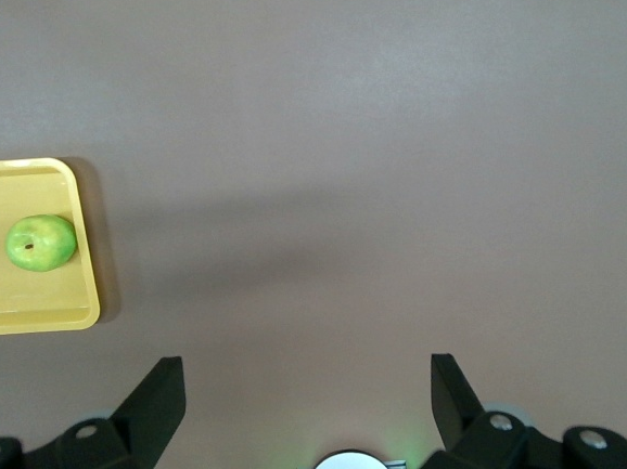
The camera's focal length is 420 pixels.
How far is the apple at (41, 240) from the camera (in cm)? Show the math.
True size ≈ 7.9 cm
Edges: (41, 215), (41, 271)
Size in the image = 271 − 215 = 56 px
Distance = focal length × true size / size in the image = 420 × 7.9 / 56 = 59.2 cm
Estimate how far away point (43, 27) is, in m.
0.58
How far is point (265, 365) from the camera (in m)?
0.68
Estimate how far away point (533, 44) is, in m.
0.57
